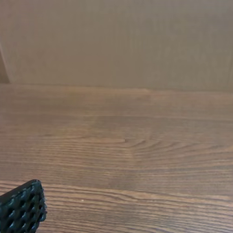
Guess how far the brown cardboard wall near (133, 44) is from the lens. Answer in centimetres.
Maybe 56.7 centimetres.
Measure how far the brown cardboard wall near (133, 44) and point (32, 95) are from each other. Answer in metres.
That's roughly 0.311 metres.
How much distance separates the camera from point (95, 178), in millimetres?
Roughly 331 millimetres from the viewpoint.
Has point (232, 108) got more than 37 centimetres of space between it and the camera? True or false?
True.
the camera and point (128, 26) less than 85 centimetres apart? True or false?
True.
